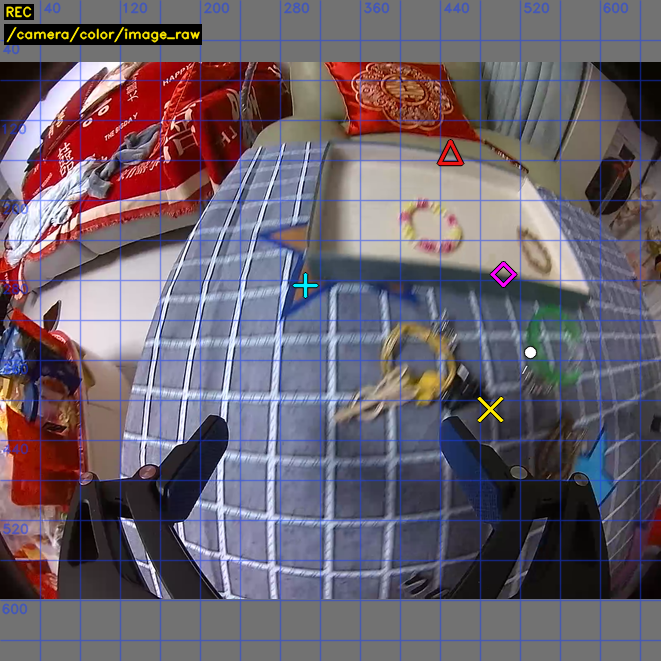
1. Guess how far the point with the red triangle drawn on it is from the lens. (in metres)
0.239
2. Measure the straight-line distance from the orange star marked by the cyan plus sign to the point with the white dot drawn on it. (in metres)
0.200
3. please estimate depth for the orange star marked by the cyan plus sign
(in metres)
0.200
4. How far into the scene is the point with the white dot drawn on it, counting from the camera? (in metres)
0.170
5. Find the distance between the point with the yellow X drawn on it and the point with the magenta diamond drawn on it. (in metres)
0.102
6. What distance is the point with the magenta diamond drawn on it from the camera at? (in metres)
0.159
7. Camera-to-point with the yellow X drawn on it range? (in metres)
0.156
